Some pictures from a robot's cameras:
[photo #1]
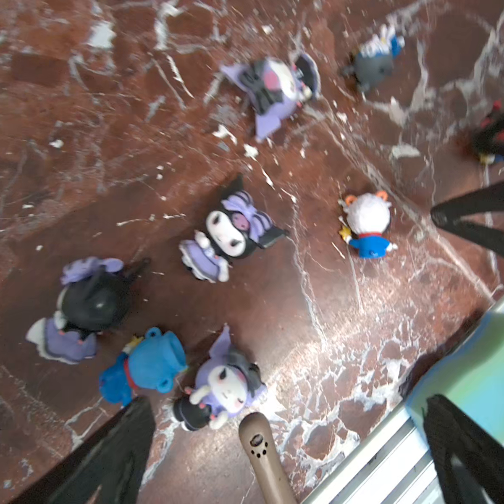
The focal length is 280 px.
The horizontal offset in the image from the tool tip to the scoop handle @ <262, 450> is 0.017 metres left.
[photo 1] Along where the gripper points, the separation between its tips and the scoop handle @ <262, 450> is 0.054 metres.
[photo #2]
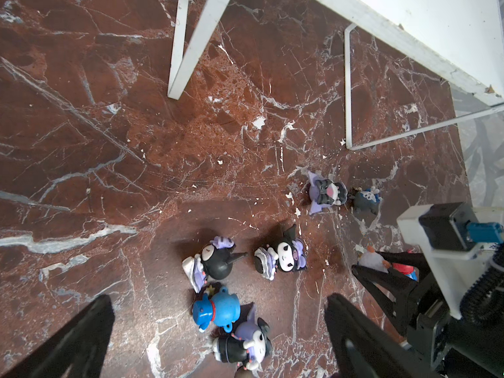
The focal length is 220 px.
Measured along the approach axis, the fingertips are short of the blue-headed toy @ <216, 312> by 0.077 metres.
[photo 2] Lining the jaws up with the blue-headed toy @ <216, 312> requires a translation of 0.002 metres left and 0.115 metres down.
